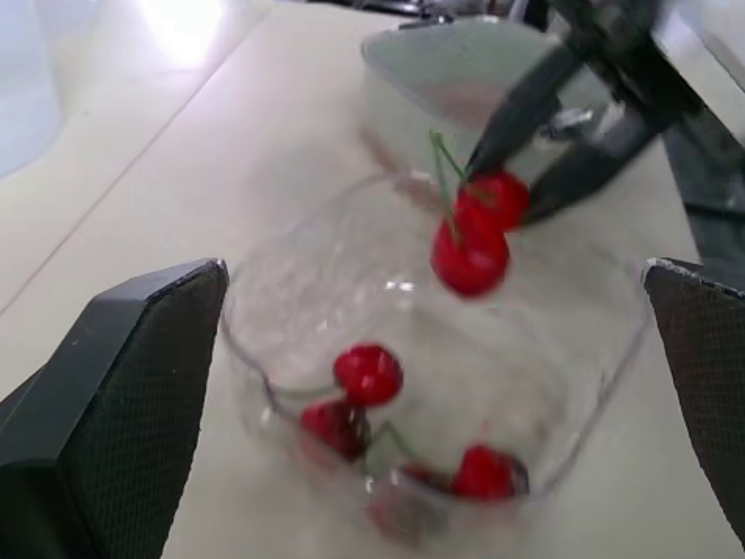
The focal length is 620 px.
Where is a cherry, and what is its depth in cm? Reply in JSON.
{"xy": [367, 369], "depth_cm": 28.1}
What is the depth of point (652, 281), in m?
0.100
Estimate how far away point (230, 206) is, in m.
0.401
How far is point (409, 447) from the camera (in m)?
0.275
